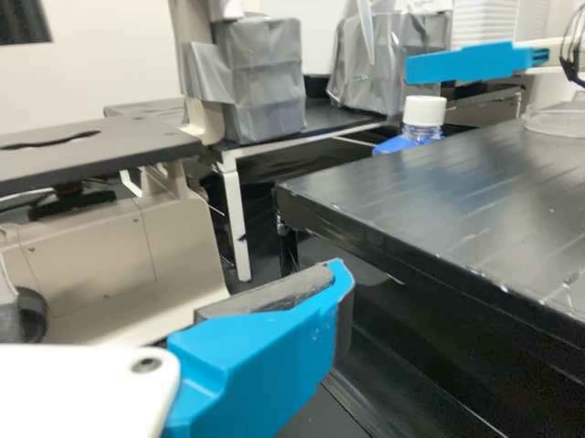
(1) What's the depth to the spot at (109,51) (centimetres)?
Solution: 84.1 centimetres
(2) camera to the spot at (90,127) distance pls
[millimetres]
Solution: 394 millimetres
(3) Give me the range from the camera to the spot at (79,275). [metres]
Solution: 0.336 metres
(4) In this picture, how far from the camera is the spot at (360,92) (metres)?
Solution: 0.522 metres
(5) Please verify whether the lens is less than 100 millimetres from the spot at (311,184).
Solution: no
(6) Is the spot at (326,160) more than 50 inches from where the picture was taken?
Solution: no
